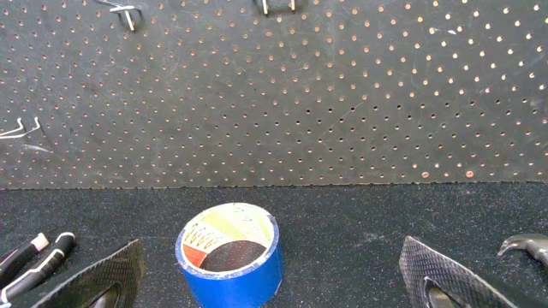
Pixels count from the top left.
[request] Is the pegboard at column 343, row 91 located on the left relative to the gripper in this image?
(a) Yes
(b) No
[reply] b
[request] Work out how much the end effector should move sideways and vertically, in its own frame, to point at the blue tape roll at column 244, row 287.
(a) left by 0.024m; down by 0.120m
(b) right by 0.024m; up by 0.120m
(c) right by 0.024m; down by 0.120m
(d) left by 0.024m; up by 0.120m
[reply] a
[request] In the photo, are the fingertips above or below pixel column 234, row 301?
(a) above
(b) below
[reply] a
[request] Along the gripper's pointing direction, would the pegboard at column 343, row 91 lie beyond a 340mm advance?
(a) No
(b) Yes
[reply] a
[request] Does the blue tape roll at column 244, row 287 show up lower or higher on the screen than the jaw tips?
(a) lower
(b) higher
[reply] a
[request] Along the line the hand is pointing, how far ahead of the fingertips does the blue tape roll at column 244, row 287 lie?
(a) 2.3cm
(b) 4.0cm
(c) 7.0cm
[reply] c
